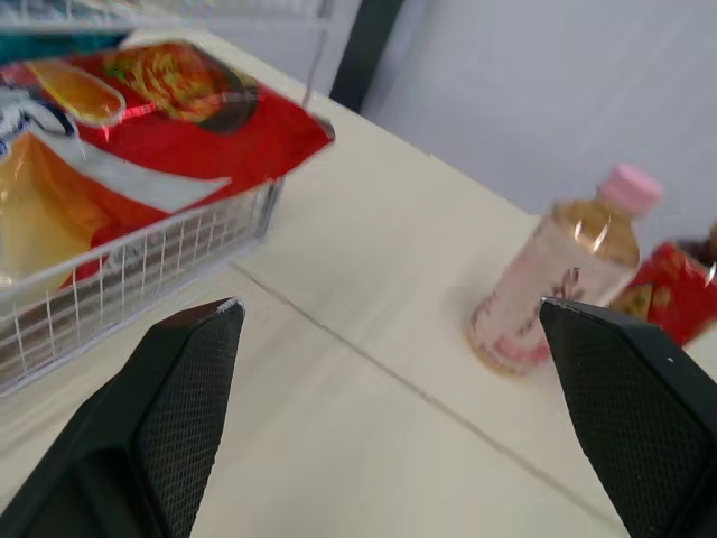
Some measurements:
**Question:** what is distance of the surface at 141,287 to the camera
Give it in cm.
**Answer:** ~25.0 cm

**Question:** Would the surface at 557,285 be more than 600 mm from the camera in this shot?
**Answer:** no

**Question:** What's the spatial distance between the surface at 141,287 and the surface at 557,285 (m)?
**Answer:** ~0.247 m

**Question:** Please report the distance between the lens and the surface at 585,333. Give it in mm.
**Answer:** ~84 mm

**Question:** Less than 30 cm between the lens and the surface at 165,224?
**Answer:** yes

